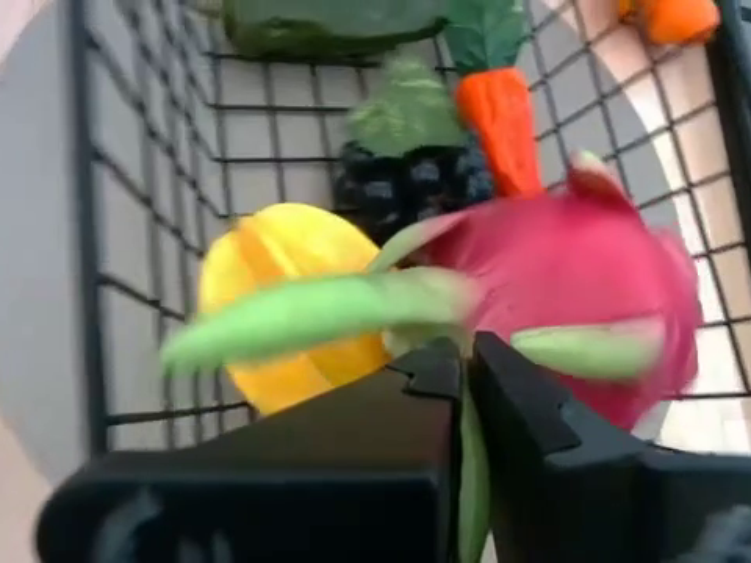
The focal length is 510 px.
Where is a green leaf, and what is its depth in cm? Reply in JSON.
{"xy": [484, 32], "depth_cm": 26.1}
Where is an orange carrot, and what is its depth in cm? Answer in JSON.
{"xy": [492, 96], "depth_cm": 24.6}
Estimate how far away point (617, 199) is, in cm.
14.0
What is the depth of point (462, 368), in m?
0.09
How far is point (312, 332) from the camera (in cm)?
10.7
